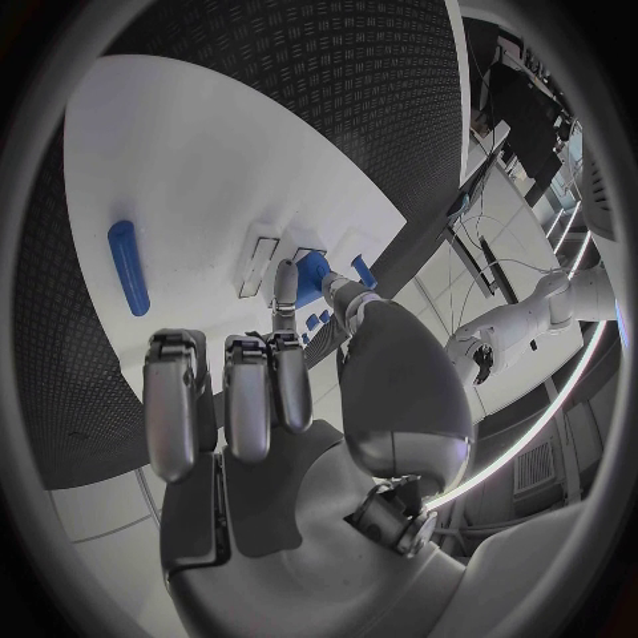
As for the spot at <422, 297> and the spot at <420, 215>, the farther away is the spot at <422, 297>.
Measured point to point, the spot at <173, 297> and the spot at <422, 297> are 1.460 m apart.
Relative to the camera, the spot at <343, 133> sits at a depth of 0.104 m.
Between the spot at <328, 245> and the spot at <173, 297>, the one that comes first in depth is the spot at <173, 297>.
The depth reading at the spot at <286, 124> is 0.079 m.
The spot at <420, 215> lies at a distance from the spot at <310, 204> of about 0.316 m.
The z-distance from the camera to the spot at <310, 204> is 0.138 m.
